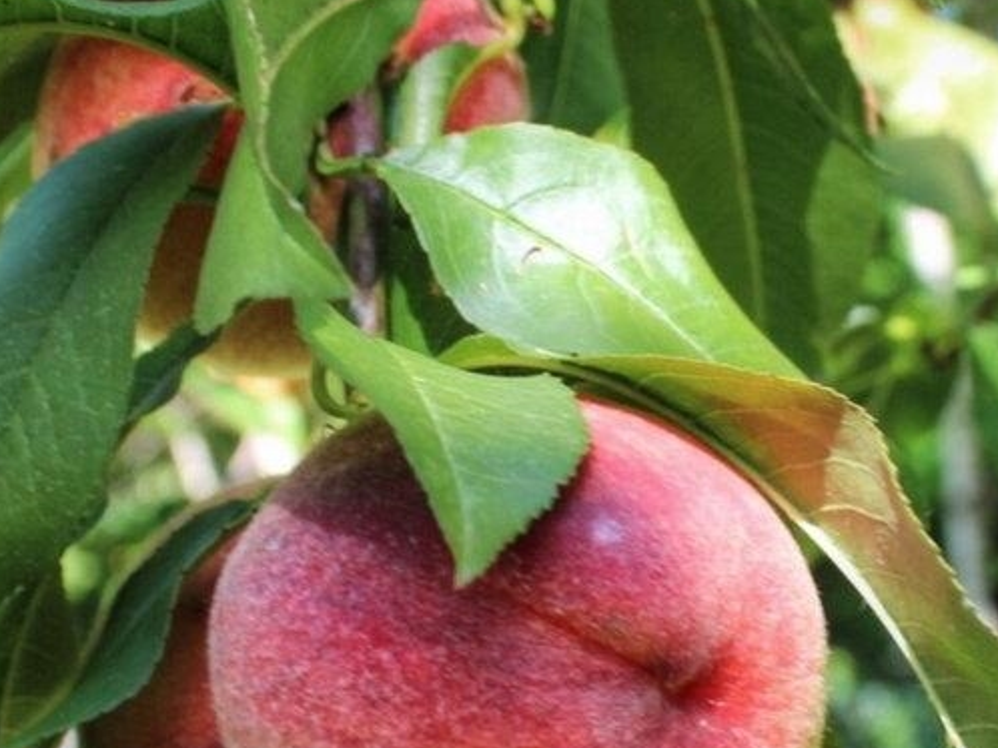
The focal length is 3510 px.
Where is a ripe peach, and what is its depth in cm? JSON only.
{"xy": [524, 700], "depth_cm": 40.3}
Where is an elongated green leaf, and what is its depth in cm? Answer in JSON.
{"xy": [982, 736], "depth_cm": 40.6}
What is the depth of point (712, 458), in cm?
42.1
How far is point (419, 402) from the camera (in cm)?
38.2
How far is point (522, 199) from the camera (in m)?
0.417
